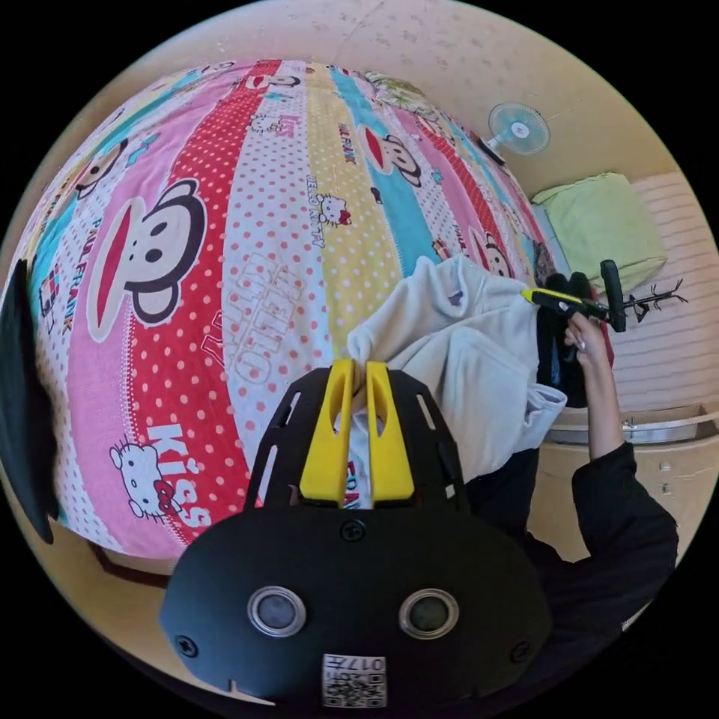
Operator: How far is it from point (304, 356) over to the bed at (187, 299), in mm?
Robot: 168 mm.
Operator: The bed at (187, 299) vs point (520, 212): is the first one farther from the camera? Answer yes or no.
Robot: No.
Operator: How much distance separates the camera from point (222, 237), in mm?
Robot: 218 mm.
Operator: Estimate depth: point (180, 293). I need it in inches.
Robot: 7.6 in.
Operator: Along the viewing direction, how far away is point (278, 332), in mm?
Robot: 241 mm.
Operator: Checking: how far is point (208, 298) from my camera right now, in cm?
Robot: 20.9 cm.
